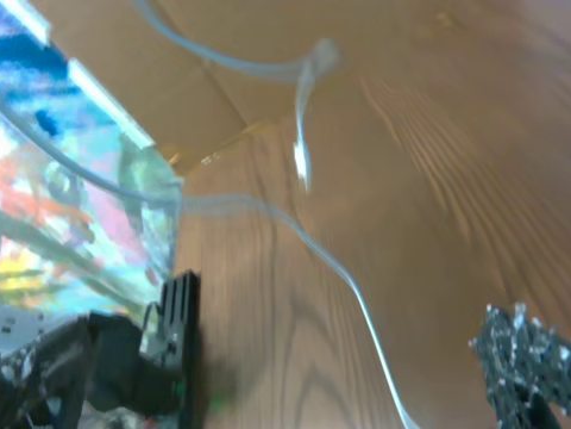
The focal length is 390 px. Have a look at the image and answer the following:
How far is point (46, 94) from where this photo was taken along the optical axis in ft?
2.552

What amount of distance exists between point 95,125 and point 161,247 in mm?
387

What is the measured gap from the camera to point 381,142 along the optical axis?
2.058ft

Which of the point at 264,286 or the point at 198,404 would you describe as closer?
the point at 198,404

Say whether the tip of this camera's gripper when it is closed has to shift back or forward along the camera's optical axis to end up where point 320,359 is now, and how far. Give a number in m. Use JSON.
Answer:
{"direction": "forward", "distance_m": 0.343}

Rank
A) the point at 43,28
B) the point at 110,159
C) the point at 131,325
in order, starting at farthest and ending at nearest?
the point at 110,159 > the point at 43,28 > the point at 131,325

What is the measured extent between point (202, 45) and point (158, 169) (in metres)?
0.316

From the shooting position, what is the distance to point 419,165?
55.3 cm

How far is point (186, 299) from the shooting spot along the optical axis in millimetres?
593

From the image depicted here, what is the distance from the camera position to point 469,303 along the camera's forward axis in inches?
15.57

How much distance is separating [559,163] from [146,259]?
0.994 metres

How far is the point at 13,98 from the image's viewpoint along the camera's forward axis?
775 mm

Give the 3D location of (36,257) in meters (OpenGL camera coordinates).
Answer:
(-0.698, -0.122, -1.053)

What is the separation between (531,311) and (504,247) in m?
0.076

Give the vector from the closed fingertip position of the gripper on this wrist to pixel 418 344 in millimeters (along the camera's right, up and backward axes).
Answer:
(137, -98, -300)

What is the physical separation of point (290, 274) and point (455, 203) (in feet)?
0.765

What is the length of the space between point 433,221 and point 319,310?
0.586 feet

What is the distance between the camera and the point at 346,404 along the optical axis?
392mm

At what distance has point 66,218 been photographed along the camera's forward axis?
983 mm

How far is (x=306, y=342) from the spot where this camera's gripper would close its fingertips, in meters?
0.388

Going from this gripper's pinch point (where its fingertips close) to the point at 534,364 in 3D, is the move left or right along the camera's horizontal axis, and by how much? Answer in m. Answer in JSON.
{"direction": "right", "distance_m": 0.051}

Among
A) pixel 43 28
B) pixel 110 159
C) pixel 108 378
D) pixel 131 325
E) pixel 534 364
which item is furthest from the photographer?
pixel 110 159

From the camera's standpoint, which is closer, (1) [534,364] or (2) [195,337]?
(1) [534,364]

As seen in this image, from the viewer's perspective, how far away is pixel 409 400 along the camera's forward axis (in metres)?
0.366

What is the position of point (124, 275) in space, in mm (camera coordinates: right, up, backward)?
(-483, -184, -1141)

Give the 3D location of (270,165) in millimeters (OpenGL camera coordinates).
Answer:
(-29, 97, -757)

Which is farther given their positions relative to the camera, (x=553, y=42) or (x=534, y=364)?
(x=553, y=42)
